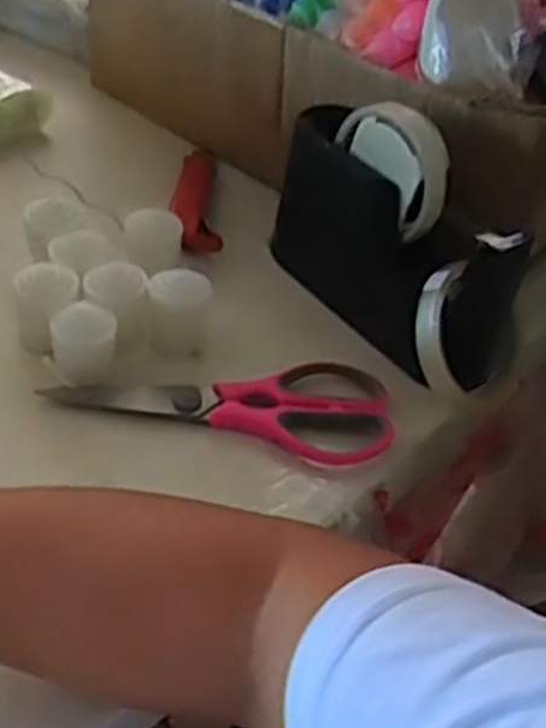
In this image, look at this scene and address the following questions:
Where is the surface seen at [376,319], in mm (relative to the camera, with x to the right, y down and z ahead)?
(64, -28, 568)

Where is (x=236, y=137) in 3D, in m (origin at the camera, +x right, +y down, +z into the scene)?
(-0.030, -0.182, 0.736)

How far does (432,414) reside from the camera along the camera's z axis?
0.54 m

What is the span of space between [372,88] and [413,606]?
39.2 cm

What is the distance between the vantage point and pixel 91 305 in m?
0.52

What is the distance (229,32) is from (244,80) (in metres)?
0.04

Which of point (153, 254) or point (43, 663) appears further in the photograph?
point (153, 254)

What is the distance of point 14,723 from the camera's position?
378 millimetres

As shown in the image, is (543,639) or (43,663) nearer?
(543,639)

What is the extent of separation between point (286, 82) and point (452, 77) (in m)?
0.13

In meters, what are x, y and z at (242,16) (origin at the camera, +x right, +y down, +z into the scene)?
(-0.022, -0.242, 0.642)

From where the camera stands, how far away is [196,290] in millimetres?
548

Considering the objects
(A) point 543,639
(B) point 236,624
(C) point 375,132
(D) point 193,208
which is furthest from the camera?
(D) point 193,208

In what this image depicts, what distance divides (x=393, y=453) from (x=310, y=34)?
29.0 cm

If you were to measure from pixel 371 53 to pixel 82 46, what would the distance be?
1.091ft

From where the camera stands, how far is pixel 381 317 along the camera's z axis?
564 millimetres

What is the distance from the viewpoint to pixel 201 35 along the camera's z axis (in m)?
0.68

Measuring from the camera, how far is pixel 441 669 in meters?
0.27

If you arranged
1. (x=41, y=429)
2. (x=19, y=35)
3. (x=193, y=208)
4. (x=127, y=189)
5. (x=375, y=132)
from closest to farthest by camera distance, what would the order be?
(x=41, y=429)
(x=375, y=132)
(x=193, y=208)
(x=127, y=189)
(x=19, y=35)

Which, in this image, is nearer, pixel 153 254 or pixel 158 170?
pixel 153 254

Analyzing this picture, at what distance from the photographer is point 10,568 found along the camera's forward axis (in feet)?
1.12

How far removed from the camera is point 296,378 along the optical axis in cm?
54.1

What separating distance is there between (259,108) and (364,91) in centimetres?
11.7
